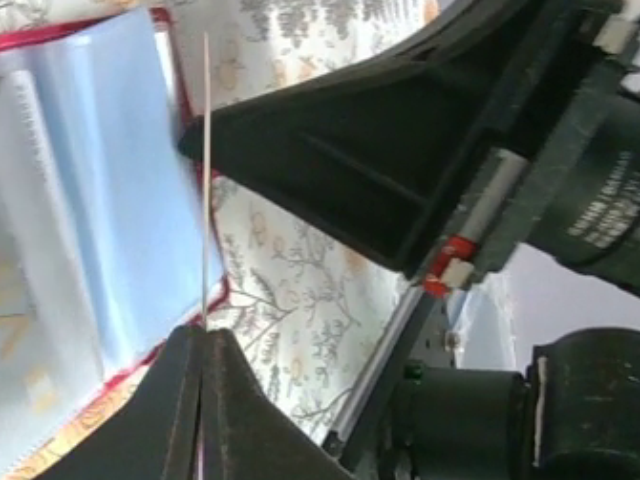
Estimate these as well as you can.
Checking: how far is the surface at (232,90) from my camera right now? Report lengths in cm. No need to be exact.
roughly 32 centimetres

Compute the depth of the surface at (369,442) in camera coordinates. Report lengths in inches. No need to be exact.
roughly 16 inches

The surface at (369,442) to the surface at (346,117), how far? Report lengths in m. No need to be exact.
roughly 0.20 metres

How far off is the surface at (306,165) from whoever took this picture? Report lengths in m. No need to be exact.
roughly 0.27 metres

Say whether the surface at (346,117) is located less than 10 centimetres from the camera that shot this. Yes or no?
no

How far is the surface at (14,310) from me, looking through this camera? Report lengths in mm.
roughly 188 millimetres

